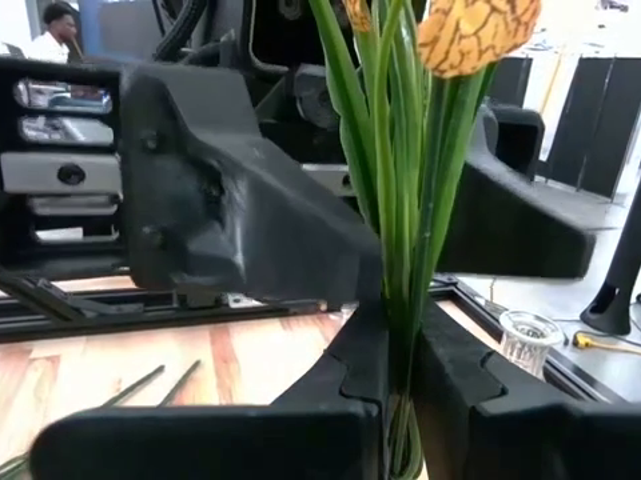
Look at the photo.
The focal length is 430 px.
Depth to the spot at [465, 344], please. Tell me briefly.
Roughly 7.5 centimeters from the viewpoint.

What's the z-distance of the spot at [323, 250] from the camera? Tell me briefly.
About 9.6 centimeters from the camera.

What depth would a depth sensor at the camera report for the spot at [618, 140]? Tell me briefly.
It's roughly 441.8 centimeters from the lens.

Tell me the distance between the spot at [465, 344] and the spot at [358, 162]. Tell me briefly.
Straight line: 4.6 centimeters.

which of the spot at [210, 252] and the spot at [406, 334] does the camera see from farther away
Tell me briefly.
I'd go with the spot at [210, 252].

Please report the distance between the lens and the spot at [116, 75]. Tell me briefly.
That's 12.1 centimeters.

